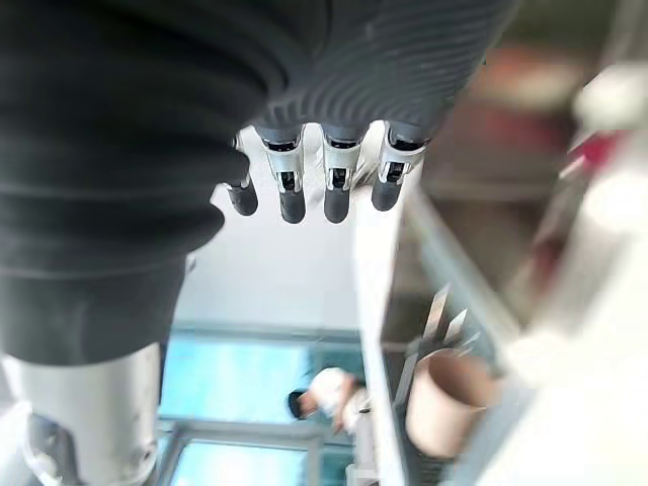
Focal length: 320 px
- Can you tell me whether point (430, 54) or point (394, 119) is closer to the camera?
- point (430, 54)
- Which is closer to where the photo was taken from, point (204, 212) or point (425, 137)?
- point (204, 212)
- If I'm looking through this camera, how far away is point (127, 135)? Round it. Write numbers in words.
- five centimetres
- What distance is point (31, 225) from the camera at? Round it. Write numbers in words.
- four centimetres
- What's the depth to point (97, 25)? Round it. Write numbers in words.
- four centimetres
